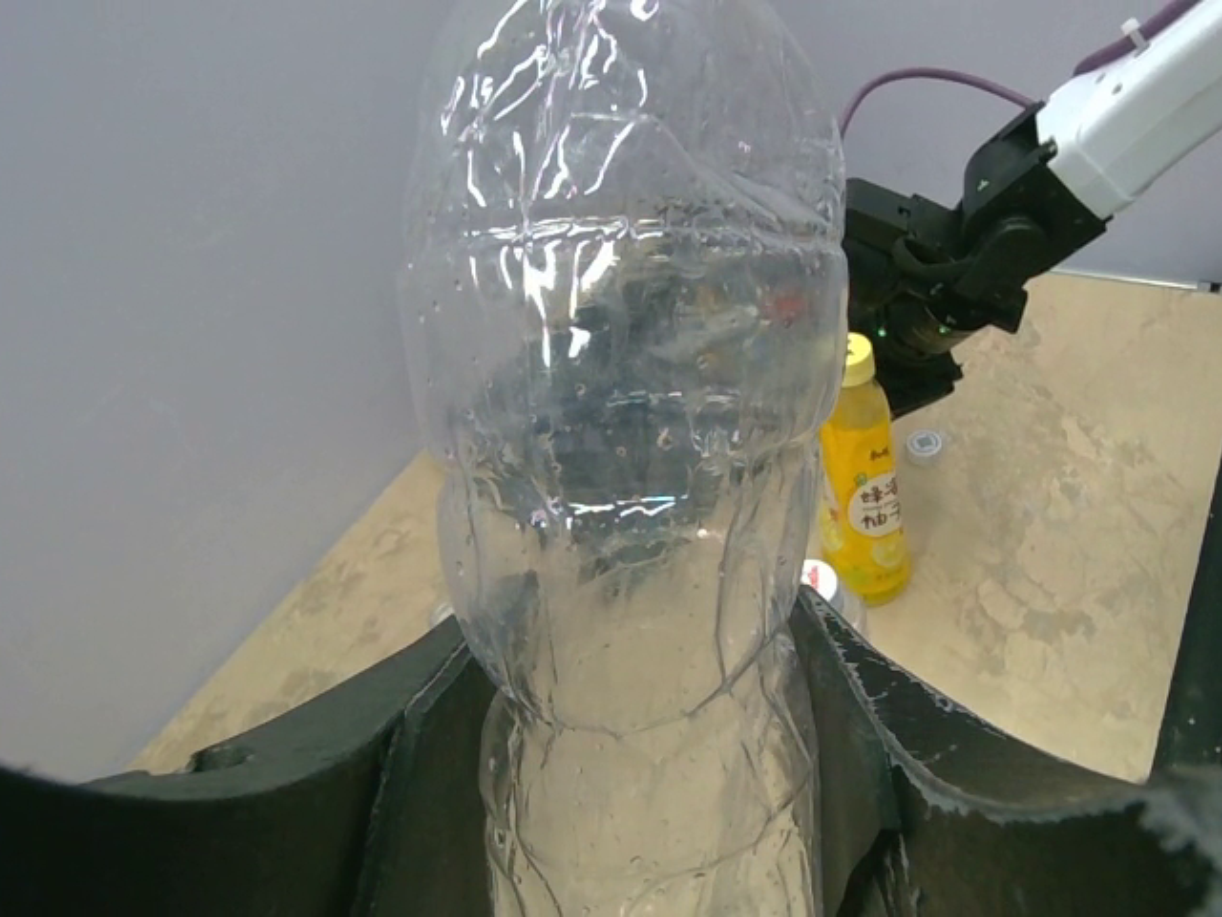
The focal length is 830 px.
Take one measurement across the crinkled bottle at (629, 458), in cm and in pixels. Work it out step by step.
Real size ≈ 4.6 cm
Edges: (447, 458), (816, 458)
Size in the image = 816 - 447 = 369 px
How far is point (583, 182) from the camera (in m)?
0.088
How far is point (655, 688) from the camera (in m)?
0.101
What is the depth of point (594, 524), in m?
0.093
